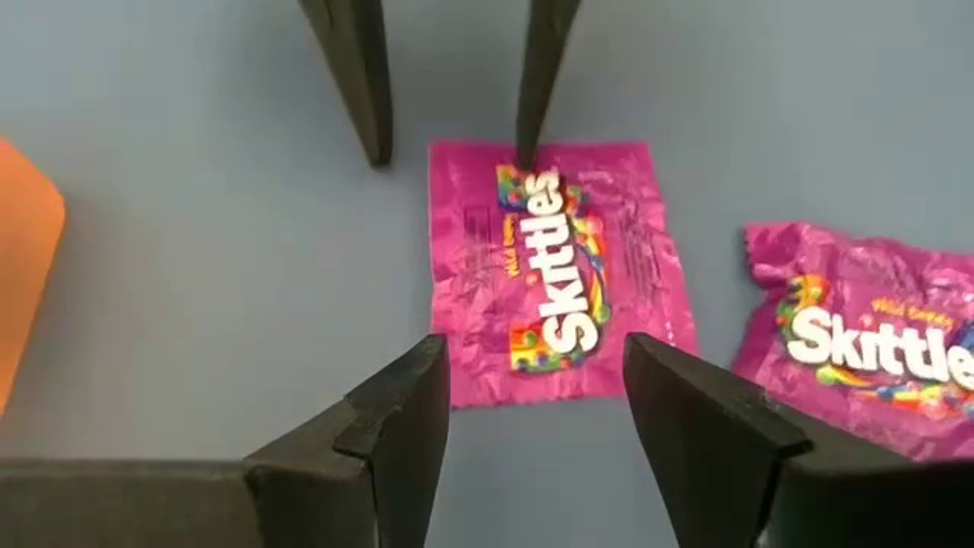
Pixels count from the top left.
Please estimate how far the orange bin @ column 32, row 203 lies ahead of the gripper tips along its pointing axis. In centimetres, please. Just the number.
4.1
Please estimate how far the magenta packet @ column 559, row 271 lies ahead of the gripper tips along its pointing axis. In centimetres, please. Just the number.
3.7
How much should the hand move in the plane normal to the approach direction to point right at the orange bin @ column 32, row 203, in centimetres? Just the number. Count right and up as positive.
(-14.1, 2.8)
